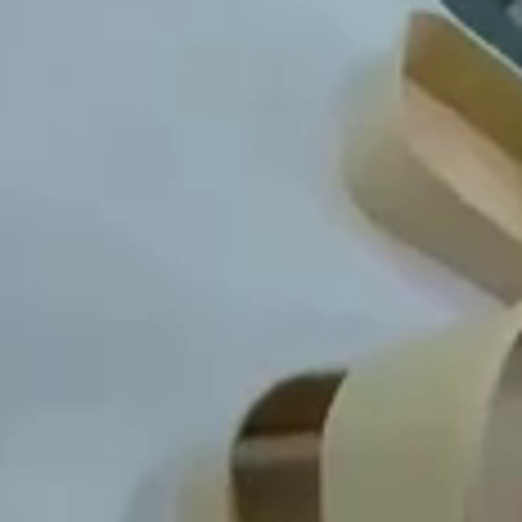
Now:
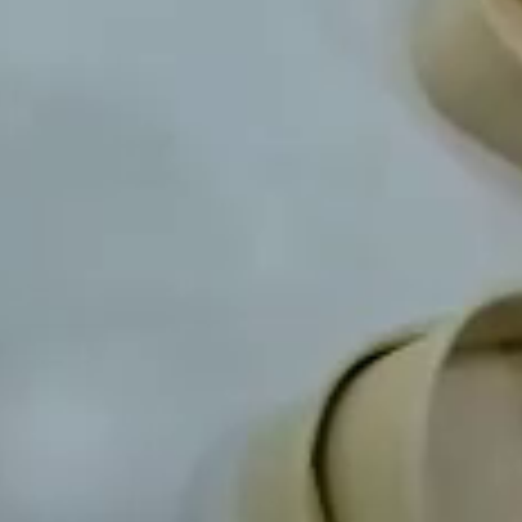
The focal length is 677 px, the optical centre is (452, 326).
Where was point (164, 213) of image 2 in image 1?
[117, 313]
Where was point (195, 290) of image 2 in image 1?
[142, 380]
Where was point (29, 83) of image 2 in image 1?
[5, 196]
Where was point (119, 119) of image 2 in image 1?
[82, 229]
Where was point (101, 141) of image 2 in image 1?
[65, 249]
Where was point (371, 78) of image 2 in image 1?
[312, 192]
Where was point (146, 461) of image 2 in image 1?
out of view
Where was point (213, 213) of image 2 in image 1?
[161, 313]
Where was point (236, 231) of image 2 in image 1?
[180, 330]
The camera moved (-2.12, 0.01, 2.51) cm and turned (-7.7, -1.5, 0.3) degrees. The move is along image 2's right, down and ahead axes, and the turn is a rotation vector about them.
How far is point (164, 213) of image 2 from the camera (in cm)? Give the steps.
Match in image 1: (117, 313)
Lens distortion: too large to triangulate
Estimated depth ≈ 17.6 cm
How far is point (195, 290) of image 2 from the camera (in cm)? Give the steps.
Match in image 1: (142, 380)
Lens distortion: too large to triangulate
Estimated depth ≈ 17.8 cm
